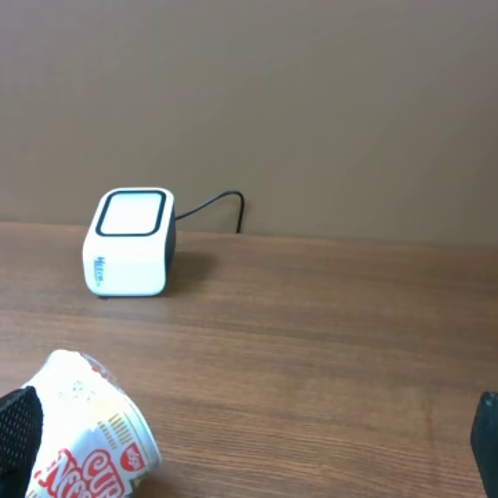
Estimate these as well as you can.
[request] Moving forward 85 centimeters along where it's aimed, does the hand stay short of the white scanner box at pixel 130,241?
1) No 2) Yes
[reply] 1
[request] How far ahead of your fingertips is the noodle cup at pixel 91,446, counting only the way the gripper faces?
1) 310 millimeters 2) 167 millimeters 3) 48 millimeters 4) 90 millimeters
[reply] 4
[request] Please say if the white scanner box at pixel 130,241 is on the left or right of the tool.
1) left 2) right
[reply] 1
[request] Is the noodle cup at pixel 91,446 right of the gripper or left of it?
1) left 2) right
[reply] 1
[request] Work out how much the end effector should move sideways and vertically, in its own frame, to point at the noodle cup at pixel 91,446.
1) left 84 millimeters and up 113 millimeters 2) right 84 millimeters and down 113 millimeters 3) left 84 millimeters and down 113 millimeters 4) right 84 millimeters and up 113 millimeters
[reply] 3
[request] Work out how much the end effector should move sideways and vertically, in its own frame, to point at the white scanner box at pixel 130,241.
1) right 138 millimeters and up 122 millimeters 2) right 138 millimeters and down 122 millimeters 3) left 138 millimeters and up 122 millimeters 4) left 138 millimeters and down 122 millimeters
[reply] 4
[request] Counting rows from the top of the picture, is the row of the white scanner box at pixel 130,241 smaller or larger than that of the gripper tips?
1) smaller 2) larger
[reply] 1
